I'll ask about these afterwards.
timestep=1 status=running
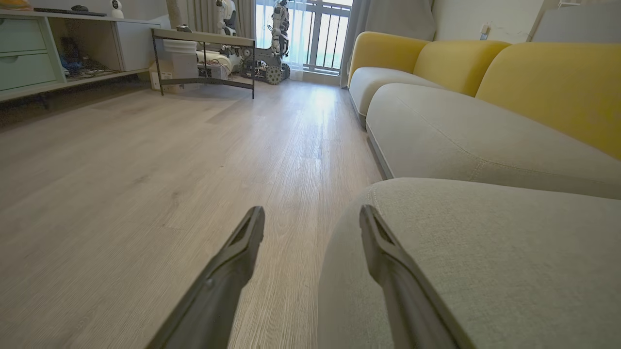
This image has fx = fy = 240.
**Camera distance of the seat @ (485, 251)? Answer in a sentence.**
As far as I can tell, the seat @ (485, 251) is 0.21 m from the camera.

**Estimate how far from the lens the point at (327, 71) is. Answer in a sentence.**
The camera depth at the point at (327, 71) is 3.48 m.

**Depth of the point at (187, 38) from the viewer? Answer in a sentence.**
Looking through the camera, the point at (187, 38) is about 1.71 m away.

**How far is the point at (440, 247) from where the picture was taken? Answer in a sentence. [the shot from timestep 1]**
From the lens, the point at (440, 247) is about 0.22 m away.

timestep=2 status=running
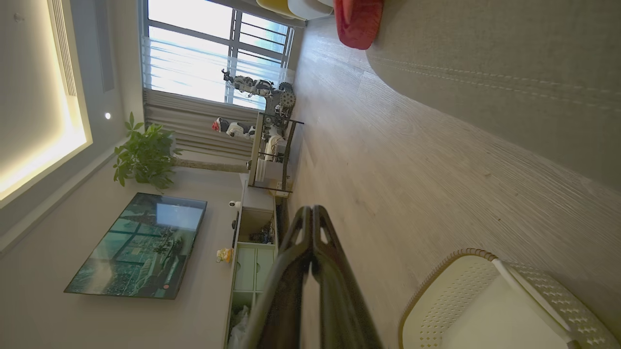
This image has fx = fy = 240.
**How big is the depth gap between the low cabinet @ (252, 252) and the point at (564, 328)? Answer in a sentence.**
In this image, the low cabinet @ (252, 252) is behind the point at (564, 328) by roughly 1.70 m.

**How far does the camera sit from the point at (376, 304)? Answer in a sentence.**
The distance from the camera to the point at (376, 304) comes out to 0.84 m.

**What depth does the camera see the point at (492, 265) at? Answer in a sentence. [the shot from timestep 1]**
The picture puts the point at (492, 265) at a depth of 0.20 m.

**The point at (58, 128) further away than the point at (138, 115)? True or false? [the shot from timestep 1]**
false

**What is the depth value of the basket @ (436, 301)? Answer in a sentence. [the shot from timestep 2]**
The distance between the lens and the basket @ (436, 301) is 0.42 m.

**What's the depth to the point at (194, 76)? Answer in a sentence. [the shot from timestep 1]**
Measured from the camera, the point at (194, 76) is 2.12 m away.

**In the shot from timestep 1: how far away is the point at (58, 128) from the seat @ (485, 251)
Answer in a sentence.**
Measured point to point, the seat @ (485, 251) and the point at (58, 128) are 1.77 m apart.

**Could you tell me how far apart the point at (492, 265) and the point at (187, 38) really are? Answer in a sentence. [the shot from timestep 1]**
The real-world distance between the point at (492, 265) and the point at (187, 38) is approximately 2.12 m.

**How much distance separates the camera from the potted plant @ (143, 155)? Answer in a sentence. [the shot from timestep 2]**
Along the camera's viewing axis, the potted plant @ (143, 155) is 3.31 m out.

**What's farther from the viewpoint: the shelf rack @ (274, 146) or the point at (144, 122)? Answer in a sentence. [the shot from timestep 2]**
Ranking the shelf rack @ (274, 146) and the point at (144, 122) by depth, the farther comes out as the point at (144, 122).

